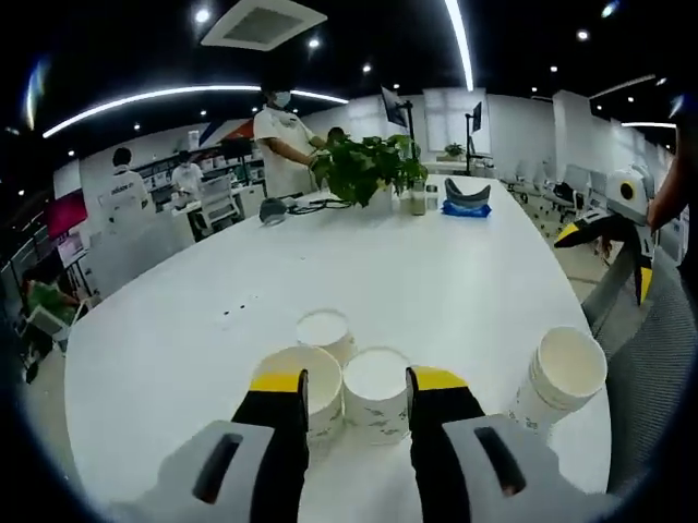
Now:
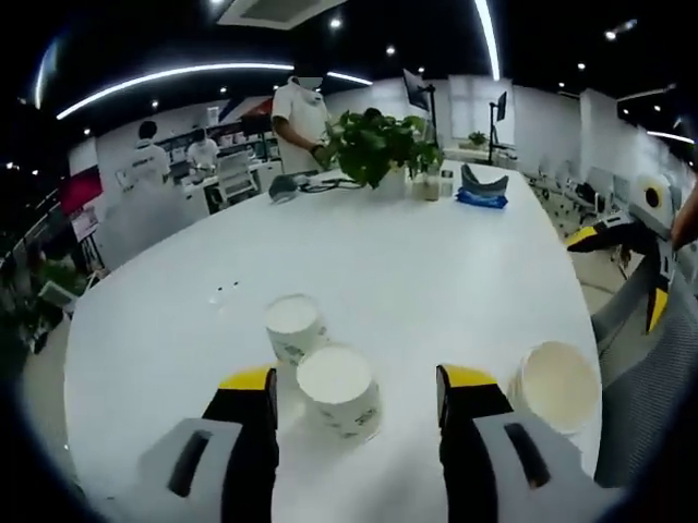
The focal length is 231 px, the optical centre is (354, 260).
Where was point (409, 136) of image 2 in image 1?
[396, 155]
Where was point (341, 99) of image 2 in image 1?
[318, 119]
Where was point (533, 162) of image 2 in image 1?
[510, 168]
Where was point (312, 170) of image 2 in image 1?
[297, 192]
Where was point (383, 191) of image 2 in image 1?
[371, 208]
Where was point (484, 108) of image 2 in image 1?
[460, 119]
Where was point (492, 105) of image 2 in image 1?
[468, 116]
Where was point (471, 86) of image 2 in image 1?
[446, 99]
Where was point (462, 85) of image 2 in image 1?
[437, 98]
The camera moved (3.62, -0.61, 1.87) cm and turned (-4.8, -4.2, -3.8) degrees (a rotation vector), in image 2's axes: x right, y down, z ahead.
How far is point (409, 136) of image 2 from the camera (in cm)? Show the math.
Same point in image 1: (396, 155)
Lens distortion: too large to triangulate
Depth by eye ~ 61.6 cm
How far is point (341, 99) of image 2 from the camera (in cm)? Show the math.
Same point in image 1: (318, 119)
Lens distortion: too large to triangulate
Depth by eye ~ 535.8 cm
